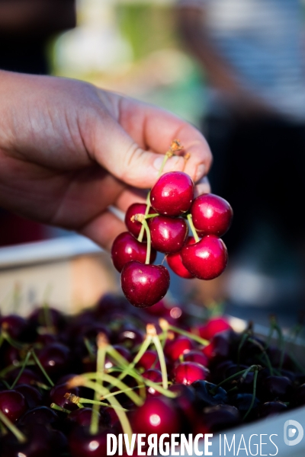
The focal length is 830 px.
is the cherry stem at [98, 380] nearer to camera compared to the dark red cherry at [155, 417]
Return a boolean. false
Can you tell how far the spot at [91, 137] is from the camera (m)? About 0.53 metres from the camera.
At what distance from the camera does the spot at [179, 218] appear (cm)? Depth: 45 centimetres.
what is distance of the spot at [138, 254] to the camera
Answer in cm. The depth is 46 centimetres.
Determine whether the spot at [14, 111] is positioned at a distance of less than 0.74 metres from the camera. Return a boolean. true
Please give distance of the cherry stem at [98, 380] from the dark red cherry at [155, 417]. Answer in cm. 7 centimetres
